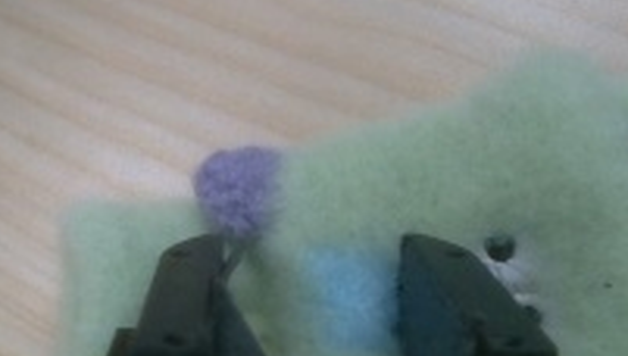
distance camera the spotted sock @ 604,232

10.4 centimeters

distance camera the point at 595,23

14.9 centimeters

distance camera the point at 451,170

11.0 centimeters

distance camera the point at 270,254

9.0 centimeters

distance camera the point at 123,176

13.4 centimeters

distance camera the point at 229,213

9.4 centimeters

